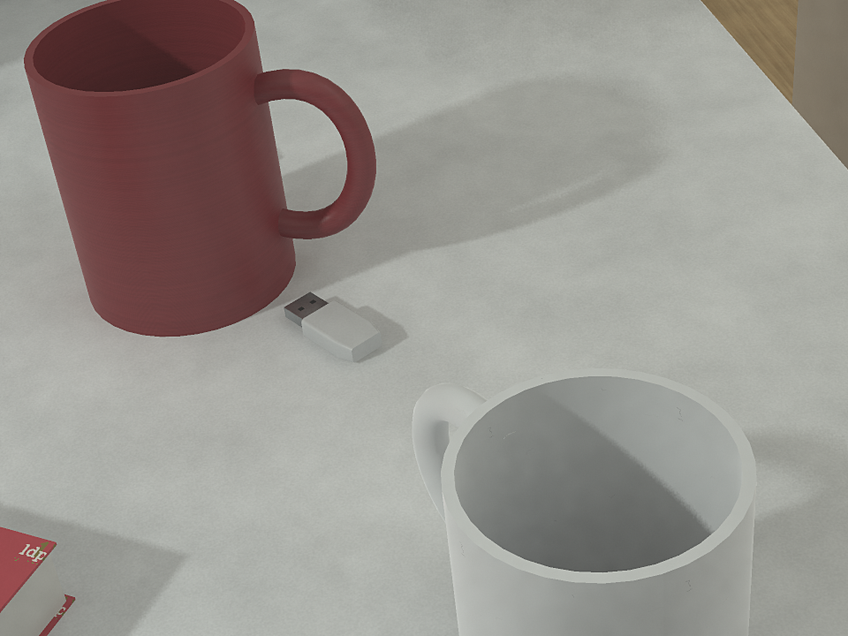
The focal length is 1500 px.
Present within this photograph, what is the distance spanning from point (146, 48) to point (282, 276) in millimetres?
95

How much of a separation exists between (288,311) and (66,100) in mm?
104

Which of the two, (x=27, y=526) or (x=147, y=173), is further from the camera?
(x=147, y=173)

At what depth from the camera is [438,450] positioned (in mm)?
396

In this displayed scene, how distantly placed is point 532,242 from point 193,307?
12.5 centimetres

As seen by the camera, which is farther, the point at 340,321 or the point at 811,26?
the point at 811,26

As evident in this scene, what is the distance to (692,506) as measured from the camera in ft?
1.210

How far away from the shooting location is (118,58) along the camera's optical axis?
532 mm

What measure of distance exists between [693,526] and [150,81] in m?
0.274

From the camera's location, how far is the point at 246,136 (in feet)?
1.620

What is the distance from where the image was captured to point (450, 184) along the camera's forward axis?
583 mm

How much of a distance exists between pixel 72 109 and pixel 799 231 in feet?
0.839

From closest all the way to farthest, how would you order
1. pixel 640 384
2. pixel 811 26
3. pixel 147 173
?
pixel 640 384, pixel 147 173, pixel 811 26

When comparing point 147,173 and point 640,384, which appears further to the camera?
point 147,173

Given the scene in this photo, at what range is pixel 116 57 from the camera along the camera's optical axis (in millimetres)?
532

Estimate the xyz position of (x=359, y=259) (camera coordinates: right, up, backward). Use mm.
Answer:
(-23, 22, -548)

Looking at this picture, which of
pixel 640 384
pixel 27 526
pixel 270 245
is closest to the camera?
pixel 640 384

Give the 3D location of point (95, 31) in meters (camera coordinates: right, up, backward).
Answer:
(-0.115, 0.100, -0.522)

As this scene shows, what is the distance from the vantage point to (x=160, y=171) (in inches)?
18.92

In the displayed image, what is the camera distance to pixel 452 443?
13.56 inches

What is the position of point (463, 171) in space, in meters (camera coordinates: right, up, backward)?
(0.015, 0.058, -0.590)

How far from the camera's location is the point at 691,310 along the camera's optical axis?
19.86 inches

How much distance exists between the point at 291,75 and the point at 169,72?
71 mm
